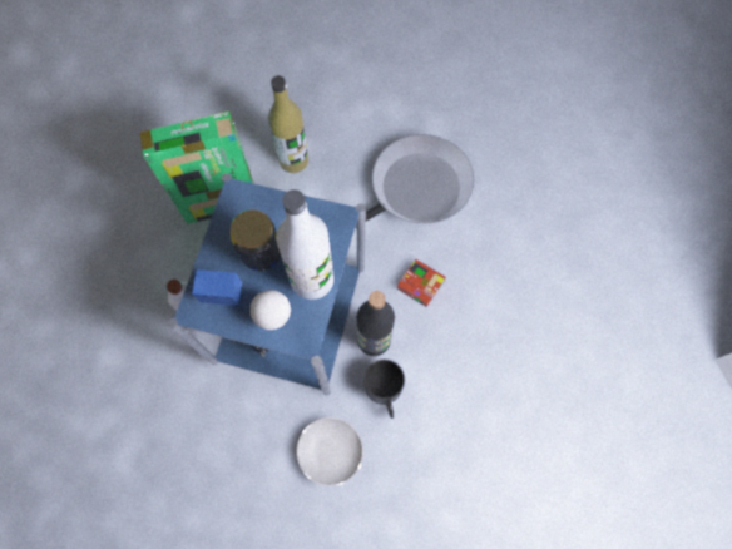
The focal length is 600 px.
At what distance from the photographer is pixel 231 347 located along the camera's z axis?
1.33 metres

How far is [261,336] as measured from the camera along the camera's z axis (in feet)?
3.35

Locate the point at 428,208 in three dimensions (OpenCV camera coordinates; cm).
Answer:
(14.7, -15.6, 145.4)

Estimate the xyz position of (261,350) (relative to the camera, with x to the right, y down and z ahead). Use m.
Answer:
(-0.226, 0.164, 1.274)

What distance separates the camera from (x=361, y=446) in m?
1.23

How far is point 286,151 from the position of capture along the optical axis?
1395 millimetres

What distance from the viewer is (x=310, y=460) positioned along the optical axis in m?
1.24

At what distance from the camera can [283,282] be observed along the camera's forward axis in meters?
1.06

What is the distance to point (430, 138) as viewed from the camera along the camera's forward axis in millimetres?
1481

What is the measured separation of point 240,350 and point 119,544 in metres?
0.47

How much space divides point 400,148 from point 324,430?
2.297ft

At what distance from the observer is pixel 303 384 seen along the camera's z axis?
1300 millimetres

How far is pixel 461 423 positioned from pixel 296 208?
712 mm

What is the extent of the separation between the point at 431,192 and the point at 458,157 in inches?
4.14

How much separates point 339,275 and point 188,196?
472 millimetres

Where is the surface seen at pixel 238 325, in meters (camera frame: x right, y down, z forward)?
(-0.222, 0.089, 1.028)

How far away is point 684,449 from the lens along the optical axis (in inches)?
49.93
